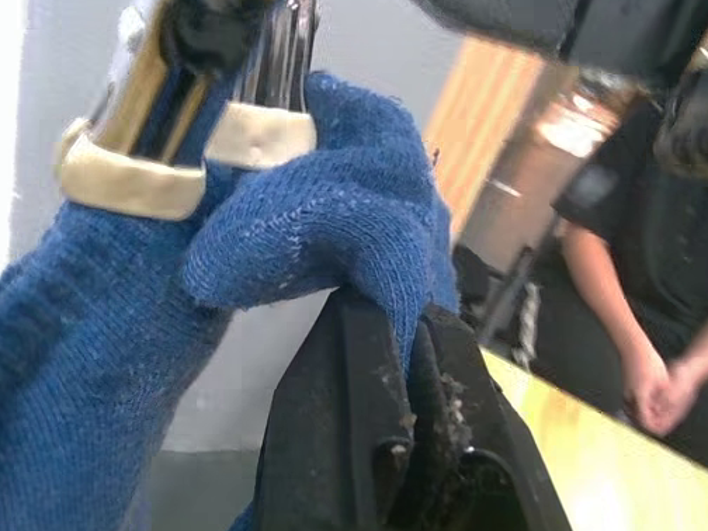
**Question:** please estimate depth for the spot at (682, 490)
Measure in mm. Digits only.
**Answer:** 421

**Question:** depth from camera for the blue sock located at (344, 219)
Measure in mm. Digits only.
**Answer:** 77

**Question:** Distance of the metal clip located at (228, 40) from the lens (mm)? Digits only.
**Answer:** 71

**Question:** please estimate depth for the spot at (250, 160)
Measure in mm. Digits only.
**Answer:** 83

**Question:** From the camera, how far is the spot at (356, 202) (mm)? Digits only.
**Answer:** 79

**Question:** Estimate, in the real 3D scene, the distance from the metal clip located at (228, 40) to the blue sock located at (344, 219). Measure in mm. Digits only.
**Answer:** 28

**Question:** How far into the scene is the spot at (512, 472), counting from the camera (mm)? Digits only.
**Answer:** 60

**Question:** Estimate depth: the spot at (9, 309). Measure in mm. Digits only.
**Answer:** 76

